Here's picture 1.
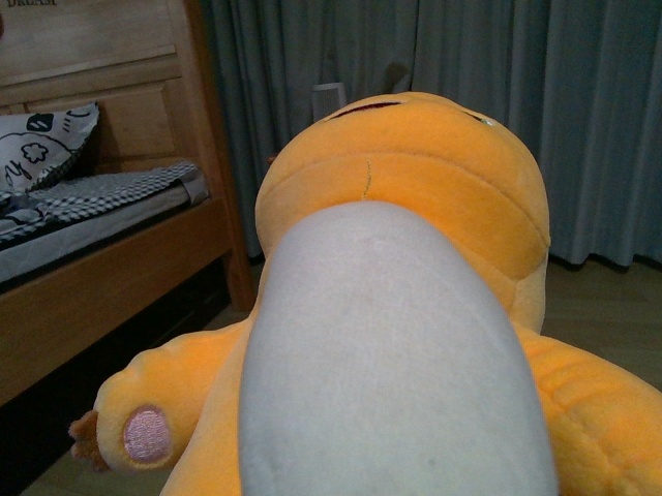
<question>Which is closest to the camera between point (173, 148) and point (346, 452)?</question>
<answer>point (346, 452)</answer>
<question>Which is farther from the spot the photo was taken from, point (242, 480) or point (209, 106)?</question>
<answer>point (209, 106)</answer>
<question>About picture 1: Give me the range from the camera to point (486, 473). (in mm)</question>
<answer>about 75 mm</answer>
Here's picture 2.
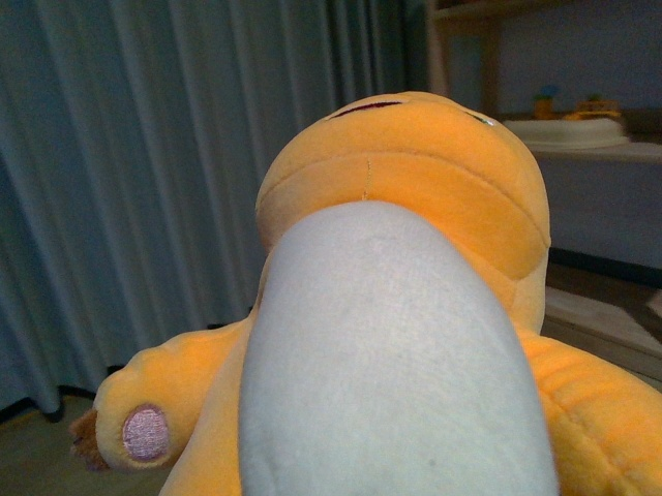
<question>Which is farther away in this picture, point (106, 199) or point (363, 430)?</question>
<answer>point (106, 199)</answer>
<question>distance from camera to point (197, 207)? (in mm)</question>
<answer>about 1168 mm</answer>
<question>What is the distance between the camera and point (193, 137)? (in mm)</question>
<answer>about 1117 mm</answer>
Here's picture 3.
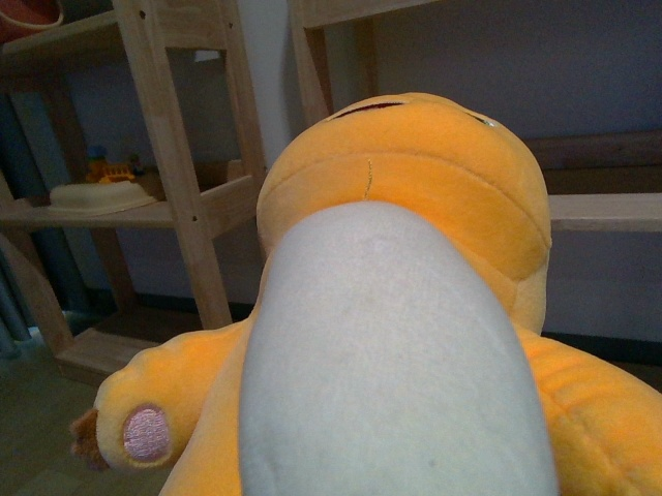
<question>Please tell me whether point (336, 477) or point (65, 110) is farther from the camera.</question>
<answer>point (65, 110)</answer>
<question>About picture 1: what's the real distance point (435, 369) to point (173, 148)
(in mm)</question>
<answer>about 1196 mm</answer>
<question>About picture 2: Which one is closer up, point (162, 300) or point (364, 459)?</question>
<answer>point (364, 459)</answer>
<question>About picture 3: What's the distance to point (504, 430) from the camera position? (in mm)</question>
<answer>about 76 mm</answer>
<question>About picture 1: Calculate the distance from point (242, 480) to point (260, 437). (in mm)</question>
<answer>about 12 mm</answer>
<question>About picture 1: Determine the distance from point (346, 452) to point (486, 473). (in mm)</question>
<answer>about 26 mm</answer>
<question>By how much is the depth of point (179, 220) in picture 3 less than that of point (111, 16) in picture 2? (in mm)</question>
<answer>247 mm</answer>
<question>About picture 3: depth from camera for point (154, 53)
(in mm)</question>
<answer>about 625 mm</answer>
